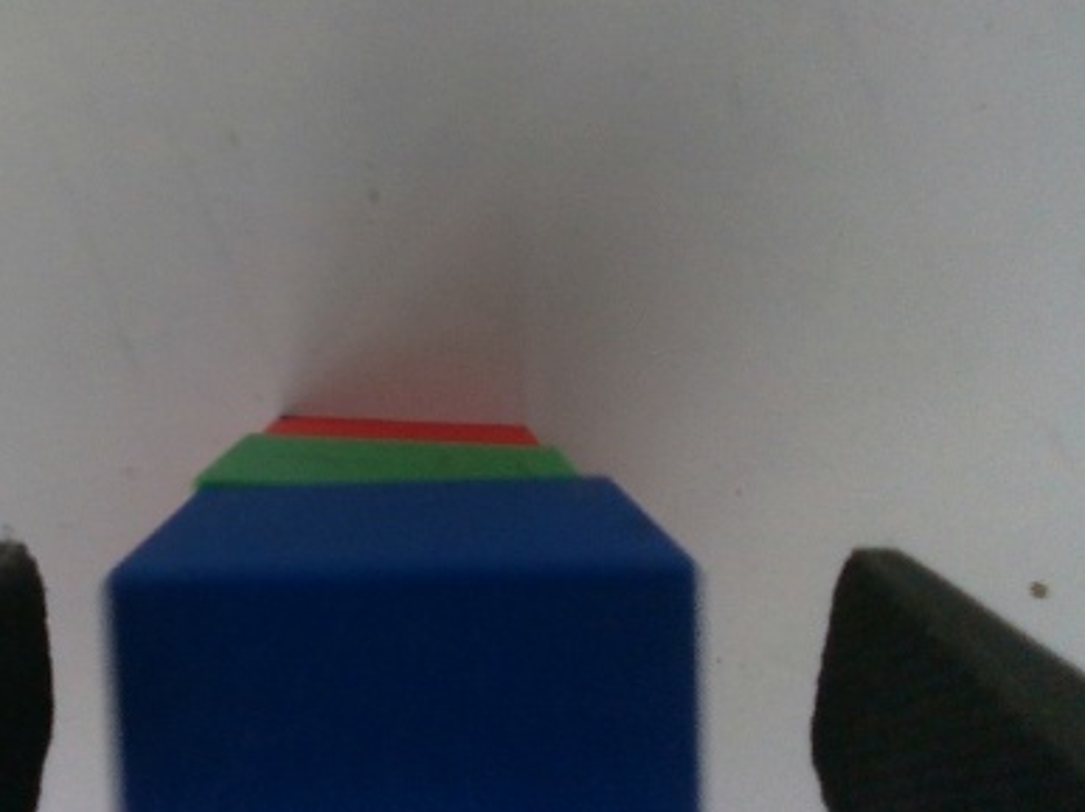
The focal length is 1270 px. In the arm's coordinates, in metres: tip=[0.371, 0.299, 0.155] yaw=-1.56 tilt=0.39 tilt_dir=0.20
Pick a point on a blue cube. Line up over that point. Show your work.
Blue cube: at (403, 650)
Where the gripper would land: (434, 590)
Error right in the image ≈ -0.004 m
Error up in the image ≈ -0.007 m
Image right, in the arm's axes = (cos(yaw), sin(yaw)) = (cos(-1.56), sin(-1.56)) = (0.011, -1.000)
Image up, in the arm's axes = (-sin(yaw), cos(yaw)) = (1.000, 0.011)
Move = error right × image right + error up × image up = -0.004 × (0.011, -1.000) + (-0.007) × (1.000, 0.011) = (-0.007, 0.004) m
Target = tip + move = (0.371, 0.299) + (-0.007, 0.004) = (0.364, 0.303) m
Distance to move = √((-0.007)² + 0.004²) = 0.008 m
Lined up already (within 0.02 m)? 0.008 < 0.02, so yes
